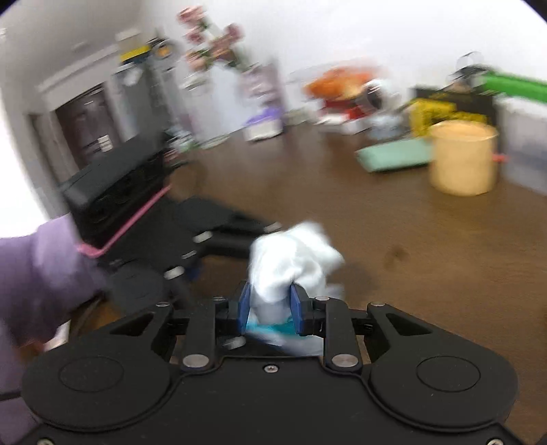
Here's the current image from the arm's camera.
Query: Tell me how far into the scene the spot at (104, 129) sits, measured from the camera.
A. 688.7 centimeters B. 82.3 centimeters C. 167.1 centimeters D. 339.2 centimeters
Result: D
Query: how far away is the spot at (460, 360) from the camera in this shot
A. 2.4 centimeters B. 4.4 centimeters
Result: B
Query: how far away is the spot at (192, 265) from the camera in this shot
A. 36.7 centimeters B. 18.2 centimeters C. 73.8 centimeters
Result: B
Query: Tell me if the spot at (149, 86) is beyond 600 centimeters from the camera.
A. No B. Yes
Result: A
